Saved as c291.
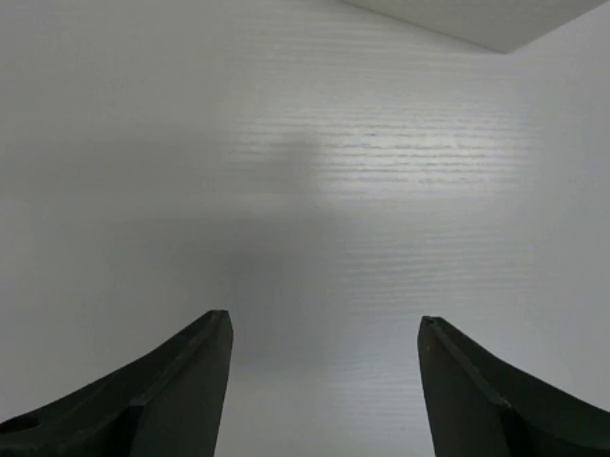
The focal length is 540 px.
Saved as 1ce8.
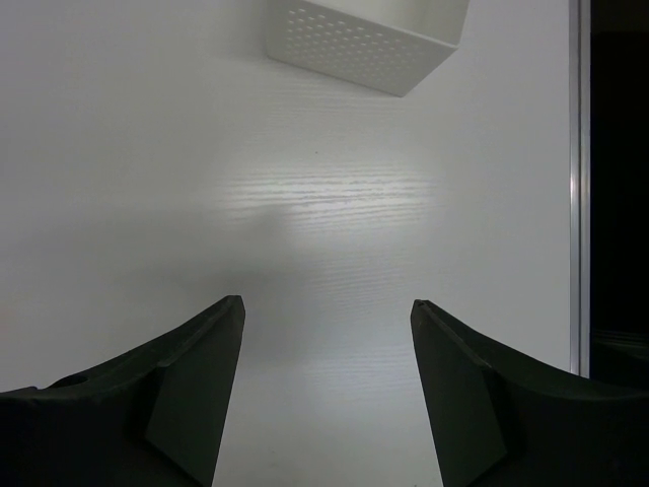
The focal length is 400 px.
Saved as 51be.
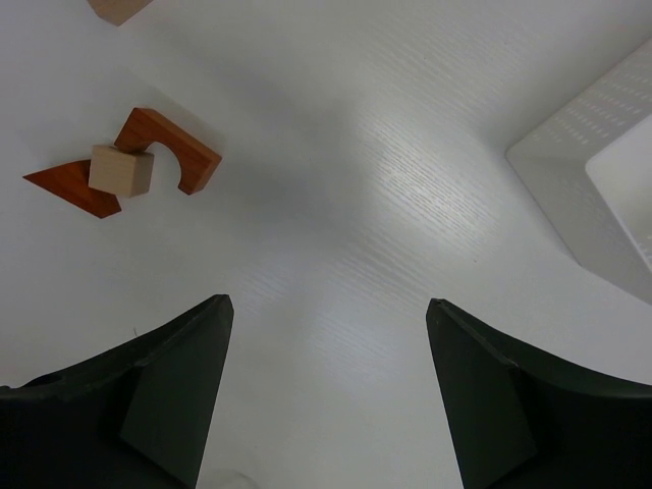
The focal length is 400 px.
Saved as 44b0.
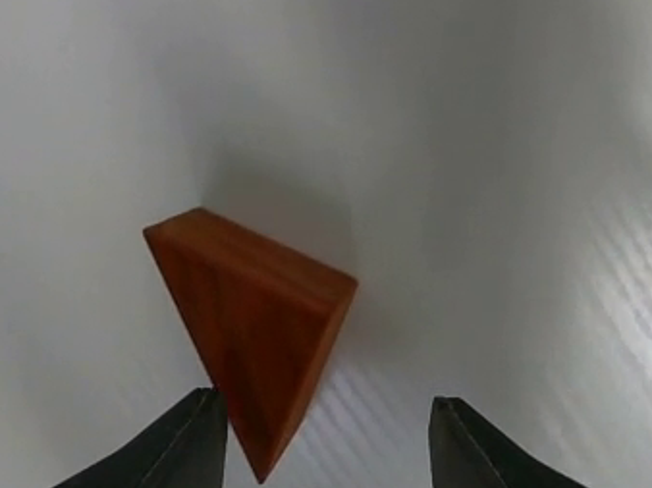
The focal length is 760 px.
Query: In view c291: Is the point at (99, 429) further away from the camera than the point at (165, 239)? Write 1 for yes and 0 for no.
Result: 0
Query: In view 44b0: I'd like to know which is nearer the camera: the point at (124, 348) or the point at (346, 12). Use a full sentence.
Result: Of the point at (124, 348) and the point at (346, 12), the camera is closer to the point at (346, 12).
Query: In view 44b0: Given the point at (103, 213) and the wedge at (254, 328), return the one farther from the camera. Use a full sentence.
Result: Between the point at (103, 213) and the wedge at (254, 328), the one lying at greater depth is the point at (103, 213).
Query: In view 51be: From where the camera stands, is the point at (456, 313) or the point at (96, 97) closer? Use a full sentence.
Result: For the point at (456, 313) versus the point at (96, 97), closer to the camera is the point at (456, 313).
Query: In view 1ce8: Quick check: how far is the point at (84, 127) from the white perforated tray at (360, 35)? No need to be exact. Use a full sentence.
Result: Measured point to point, the point at (84, 127) and the white perforated tray at (360, 35) are 21 cm apart.
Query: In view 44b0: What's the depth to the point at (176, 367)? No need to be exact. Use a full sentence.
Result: The z-distance from the camera to the point at (176, 367) is 19 cm.
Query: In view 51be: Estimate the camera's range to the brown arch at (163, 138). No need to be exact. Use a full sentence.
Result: The brown arch at (163, 138) has a depth from the camera of 26 cm.
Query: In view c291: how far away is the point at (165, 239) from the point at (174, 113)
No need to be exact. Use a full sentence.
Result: Measured in 3D, the distance from the point at (174, 113) to the point at (165, 239) is 7 cm.
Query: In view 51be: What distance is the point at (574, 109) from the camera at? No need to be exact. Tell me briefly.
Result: The scene depth at the point at (574, 109) is 26 cm.
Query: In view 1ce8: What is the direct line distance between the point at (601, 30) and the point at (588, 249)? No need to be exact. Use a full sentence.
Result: The 3D distance between the point at (601, 30) and the point at (588, 249) comes to 20 cm.
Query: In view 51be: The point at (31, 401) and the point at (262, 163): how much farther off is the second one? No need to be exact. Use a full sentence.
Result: The depth of the point at (262, 163) exceeds that of the point at (31, 401) by 24 cm.
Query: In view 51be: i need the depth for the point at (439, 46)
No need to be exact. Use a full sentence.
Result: The z-distance from the camera to the point at (439, 46) is 27 cm.
